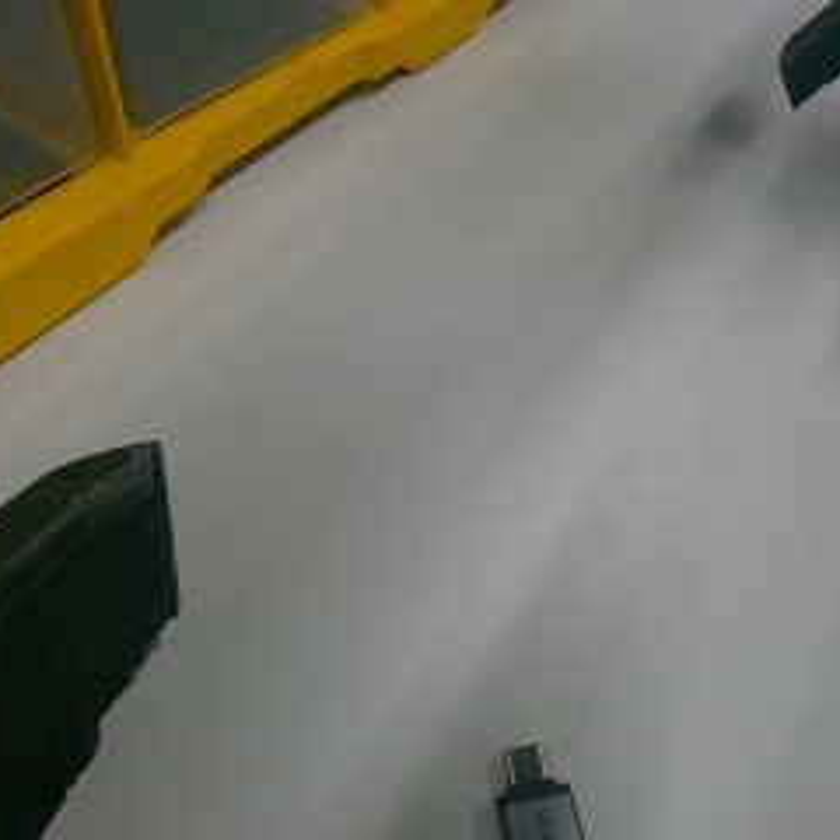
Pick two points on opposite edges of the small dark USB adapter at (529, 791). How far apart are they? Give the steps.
Actual span ≈ 1.3 cm
Opposite edges: (502, 791), (572, 791)
Span in the image = 572 - 502 = 70 px
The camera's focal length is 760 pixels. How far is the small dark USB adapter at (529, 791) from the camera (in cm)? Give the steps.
Distance from the camera = focal length * actual span / span in the image = 760 * 1.3 / 70 = 14.1 cm
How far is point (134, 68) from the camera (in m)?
0.20
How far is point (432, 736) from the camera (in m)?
0.15
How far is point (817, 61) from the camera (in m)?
0.27
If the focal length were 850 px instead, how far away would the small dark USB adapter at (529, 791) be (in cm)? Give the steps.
Distance from the camera = focal length * actual span / span in the image = 850 * 1.3 / 70 = 15.8 cm
